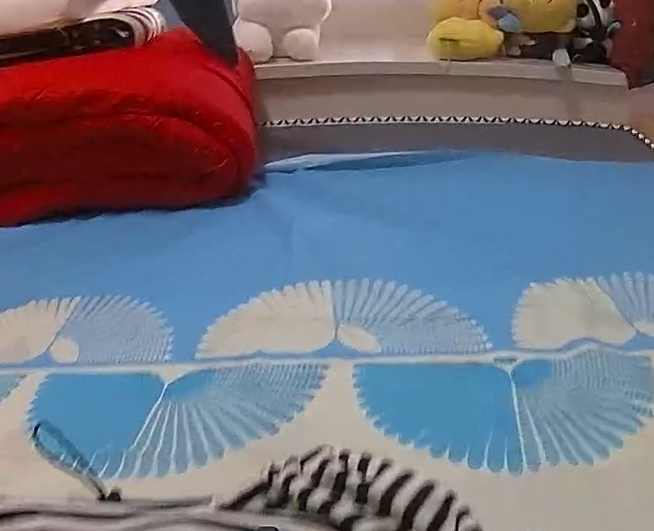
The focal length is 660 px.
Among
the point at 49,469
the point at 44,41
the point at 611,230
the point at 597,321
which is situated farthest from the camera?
the point at 44,41

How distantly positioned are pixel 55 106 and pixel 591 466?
86.2 centimetres

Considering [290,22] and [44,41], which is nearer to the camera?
[44,41]

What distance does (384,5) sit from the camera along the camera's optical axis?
2.09 m

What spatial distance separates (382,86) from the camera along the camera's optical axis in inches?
56.49

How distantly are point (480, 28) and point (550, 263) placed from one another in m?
0.86

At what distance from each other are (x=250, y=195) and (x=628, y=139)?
2.721 feet

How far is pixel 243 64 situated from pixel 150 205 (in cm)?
37.1

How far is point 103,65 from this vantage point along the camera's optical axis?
980 millimetres

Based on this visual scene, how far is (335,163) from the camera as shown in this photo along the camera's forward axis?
3.759 feet

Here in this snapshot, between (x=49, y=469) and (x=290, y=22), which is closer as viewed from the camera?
(x=49, y=469)

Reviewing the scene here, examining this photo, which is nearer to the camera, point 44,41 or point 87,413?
point 87,413

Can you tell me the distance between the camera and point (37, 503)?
1.209ft

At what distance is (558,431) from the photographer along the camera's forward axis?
1.557ft

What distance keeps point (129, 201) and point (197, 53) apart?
11.00 inches

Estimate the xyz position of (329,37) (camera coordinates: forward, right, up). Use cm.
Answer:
(166.8, -0.5, 59.6)

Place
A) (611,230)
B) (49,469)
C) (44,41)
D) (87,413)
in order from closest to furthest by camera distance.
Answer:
(49,469) → (87,413) → (611,230) → (44,41)

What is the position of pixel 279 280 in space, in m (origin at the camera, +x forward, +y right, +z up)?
(0.758, -0.054, -0.016)

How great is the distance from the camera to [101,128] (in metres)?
0.94

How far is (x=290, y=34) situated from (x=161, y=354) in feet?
3.42

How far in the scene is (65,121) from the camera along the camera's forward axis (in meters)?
0.94

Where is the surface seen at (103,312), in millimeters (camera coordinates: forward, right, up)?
(722, -251, -46)

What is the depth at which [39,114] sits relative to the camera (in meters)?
0.93
